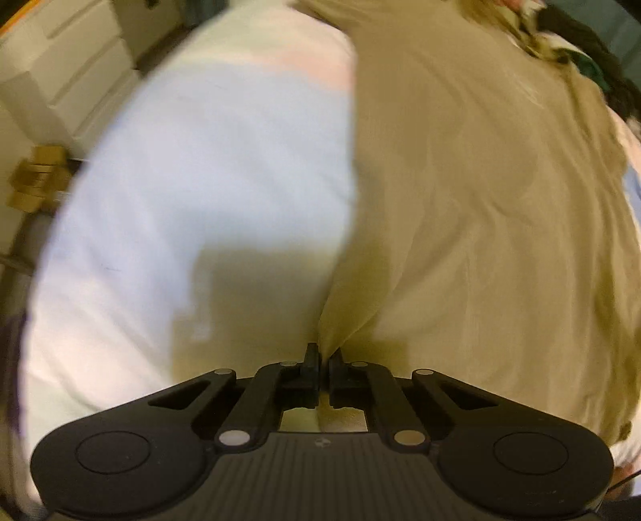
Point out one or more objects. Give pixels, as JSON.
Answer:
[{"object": "cardboard box", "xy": [36, 184]}]

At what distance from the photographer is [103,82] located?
0.62 metres
